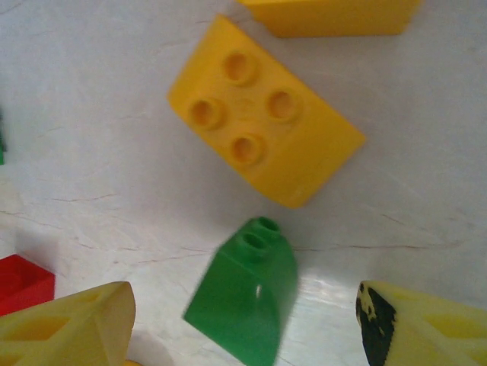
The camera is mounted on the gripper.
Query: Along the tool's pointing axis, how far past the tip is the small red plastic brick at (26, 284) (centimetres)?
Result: 4.3 centimetres.
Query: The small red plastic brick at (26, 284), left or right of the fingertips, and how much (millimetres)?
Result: 109 millimetres to the left.
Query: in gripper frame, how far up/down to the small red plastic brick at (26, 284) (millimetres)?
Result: 38 millimetres down.
